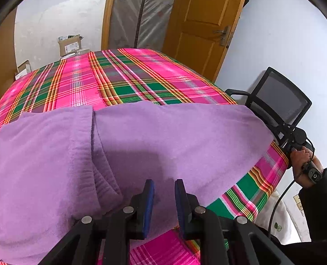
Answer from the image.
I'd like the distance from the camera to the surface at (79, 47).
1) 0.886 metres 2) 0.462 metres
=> 1
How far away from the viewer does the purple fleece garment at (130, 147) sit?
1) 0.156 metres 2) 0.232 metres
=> 1
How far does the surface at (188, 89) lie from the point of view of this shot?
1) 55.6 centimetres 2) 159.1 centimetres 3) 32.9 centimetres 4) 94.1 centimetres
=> 3
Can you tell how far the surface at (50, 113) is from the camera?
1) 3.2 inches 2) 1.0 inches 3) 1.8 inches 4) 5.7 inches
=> 4
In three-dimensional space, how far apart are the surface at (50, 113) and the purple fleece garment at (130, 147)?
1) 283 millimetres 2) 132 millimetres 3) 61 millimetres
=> 2
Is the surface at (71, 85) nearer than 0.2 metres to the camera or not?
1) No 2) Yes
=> 1
